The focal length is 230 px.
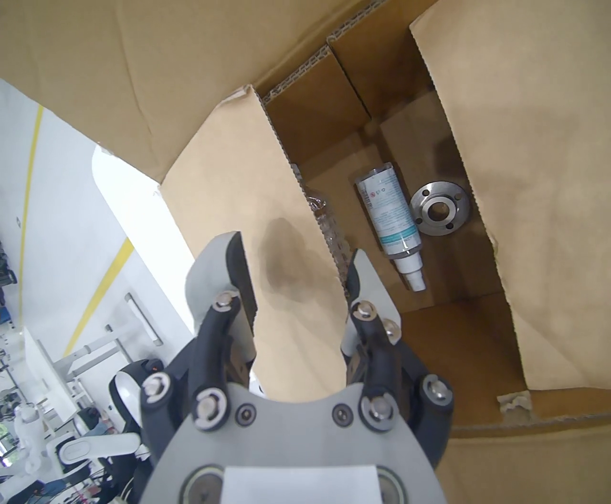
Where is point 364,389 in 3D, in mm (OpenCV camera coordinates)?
(19, 37, 62)

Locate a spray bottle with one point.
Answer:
[394,224]

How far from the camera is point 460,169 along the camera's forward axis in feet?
0.725

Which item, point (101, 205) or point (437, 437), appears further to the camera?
point (101, 205)

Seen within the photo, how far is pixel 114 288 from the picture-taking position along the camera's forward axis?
1.788 metres

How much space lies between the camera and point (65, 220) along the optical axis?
1.861m

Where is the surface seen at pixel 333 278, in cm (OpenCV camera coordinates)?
(2.2, 1.4, 13.8)

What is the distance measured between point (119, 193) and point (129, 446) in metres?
1.879

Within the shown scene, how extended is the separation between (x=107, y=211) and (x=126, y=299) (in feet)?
2.203

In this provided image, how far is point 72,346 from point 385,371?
150.32 inches

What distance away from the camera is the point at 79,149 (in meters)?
1.502

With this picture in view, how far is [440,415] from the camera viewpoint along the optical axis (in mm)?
62

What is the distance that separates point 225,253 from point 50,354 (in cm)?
499.6

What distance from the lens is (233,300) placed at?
0.085m

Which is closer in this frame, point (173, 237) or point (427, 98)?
point (427, 98)

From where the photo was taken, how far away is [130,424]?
4.940ft

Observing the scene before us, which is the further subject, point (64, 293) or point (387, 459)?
point (64, 293)

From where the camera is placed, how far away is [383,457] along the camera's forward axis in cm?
5.2
